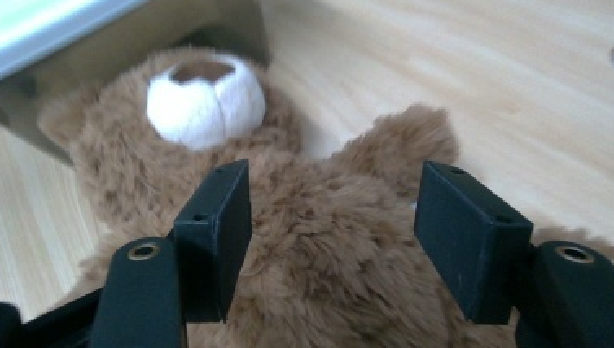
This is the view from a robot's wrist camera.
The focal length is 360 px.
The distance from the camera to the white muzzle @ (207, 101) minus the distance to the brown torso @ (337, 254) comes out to 2.9 cm.
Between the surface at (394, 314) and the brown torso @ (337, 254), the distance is 3.5 cm.
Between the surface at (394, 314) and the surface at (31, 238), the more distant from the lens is the surface at (31, 238).
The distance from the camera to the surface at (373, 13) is 34.5 cm.
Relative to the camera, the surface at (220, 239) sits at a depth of 7.3 cm.
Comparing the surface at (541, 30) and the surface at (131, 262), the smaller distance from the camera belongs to the surface at (131, 262).
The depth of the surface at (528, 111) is 25.7 cm.
